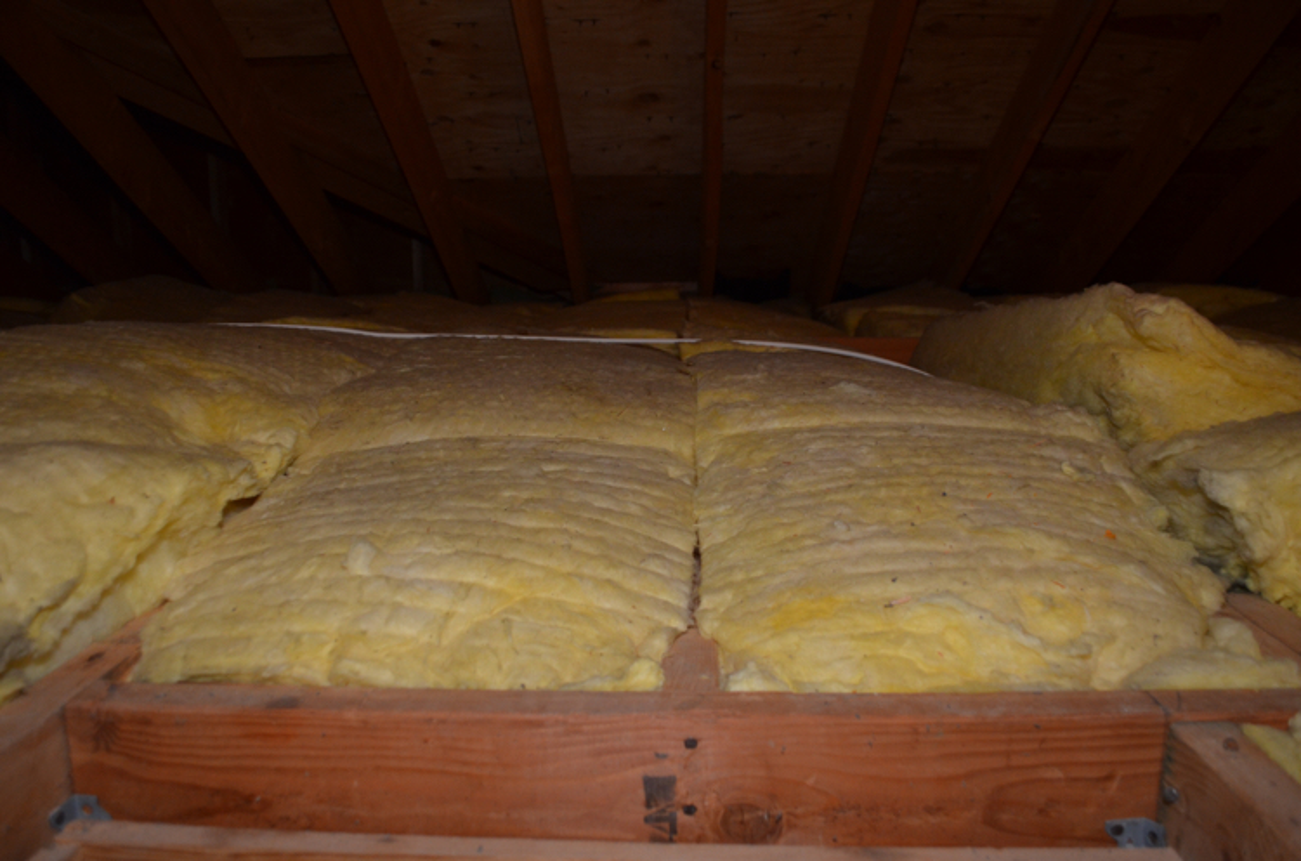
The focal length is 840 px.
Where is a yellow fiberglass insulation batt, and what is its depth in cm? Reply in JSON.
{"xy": [460, 530], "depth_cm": 92.6}
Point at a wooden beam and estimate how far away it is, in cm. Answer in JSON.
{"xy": [630, 762], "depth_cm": 73.2}
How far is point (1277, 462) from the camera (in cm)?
92.9
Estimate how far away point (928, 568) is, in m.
0.88
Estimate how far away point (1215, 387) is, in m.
1.15
